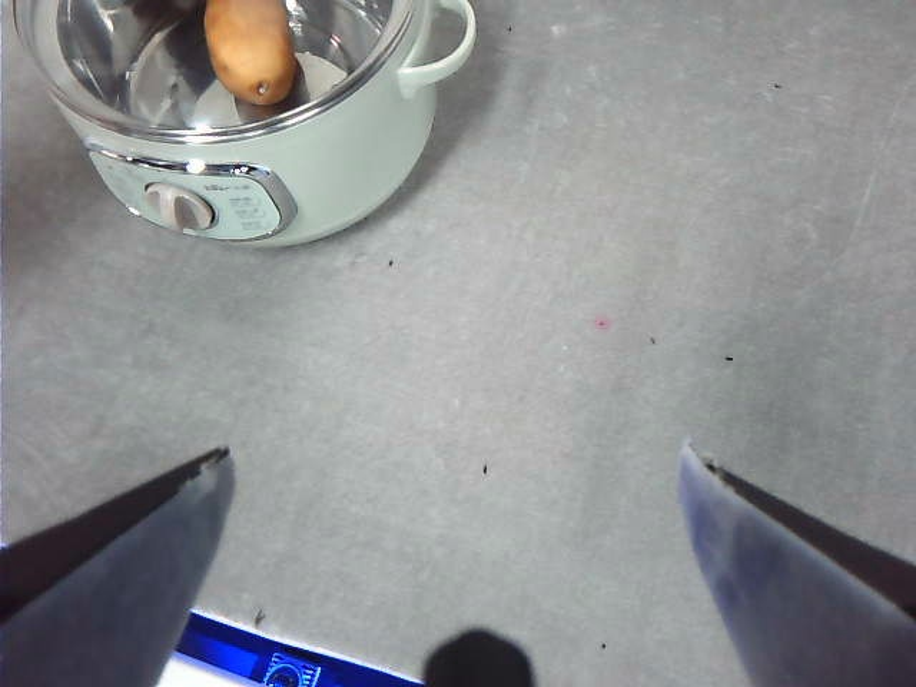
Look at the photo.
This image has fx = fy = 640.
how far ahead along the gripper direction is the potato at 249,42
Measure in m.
Looks like 0.330 m.
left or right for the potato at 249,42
Left, as far as I can tell.
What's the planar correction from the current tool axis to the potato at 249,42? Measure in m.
The gripper should go 0.136 m left and 0.100 m up.
